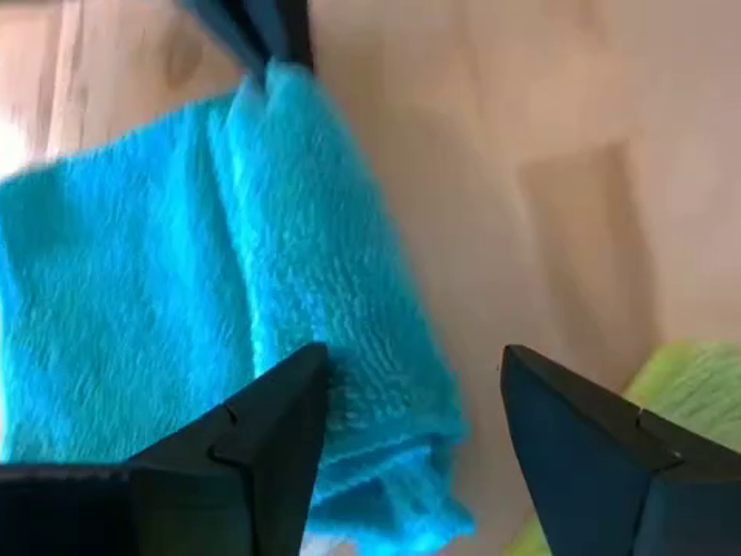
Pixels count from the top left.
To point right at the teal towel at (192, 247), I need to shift 0.07m to the left and 0.01m up.
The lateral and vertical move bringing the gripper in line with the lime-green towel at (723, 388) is 0.08m to the right and 0.01m down.
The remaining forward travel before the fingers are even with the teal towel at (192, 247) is 0.05m.
